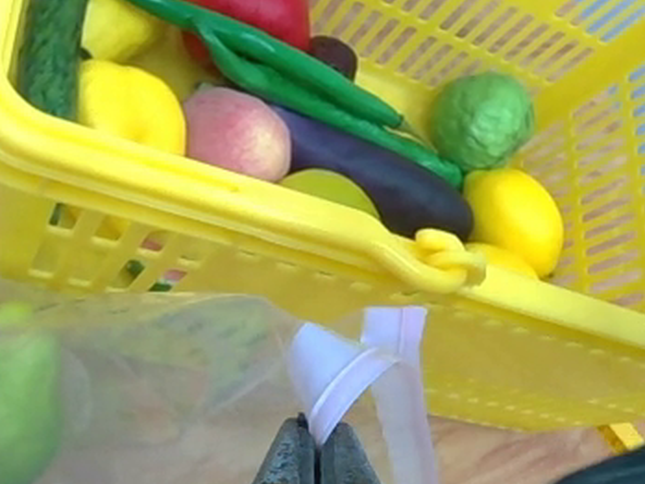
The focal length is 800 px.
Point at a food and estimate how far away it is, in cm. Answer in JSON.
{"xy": [511, 200], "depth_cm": 55.4}
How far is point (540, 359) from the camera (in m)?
0.339
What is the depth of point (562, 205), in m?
0.594
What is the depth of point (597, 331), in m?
0.292
